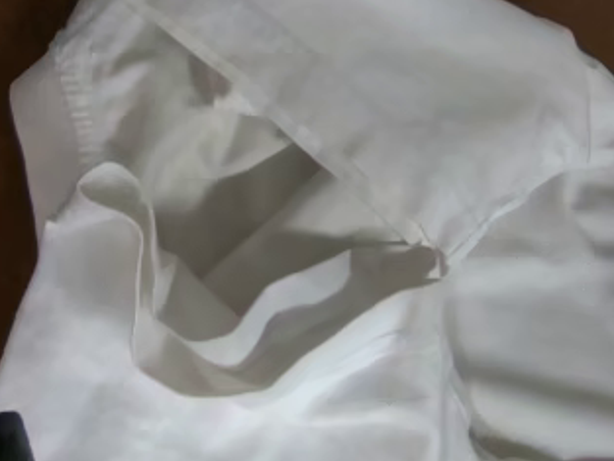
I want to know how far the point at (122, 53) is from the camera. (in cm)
Looks like 20.5 centimeters.

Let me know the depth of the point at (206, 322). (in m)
0.208 meters, roughly.

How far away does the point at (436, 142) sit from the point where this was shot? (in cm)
Depth: 22.5 centimeters.

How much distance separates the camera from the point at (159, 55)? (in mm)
Roughly 210 millimeters.

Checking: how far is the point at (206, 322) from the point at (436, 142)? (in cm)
10.1 centimeters or so.

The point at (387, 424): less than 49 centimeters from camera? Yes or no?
Yes.

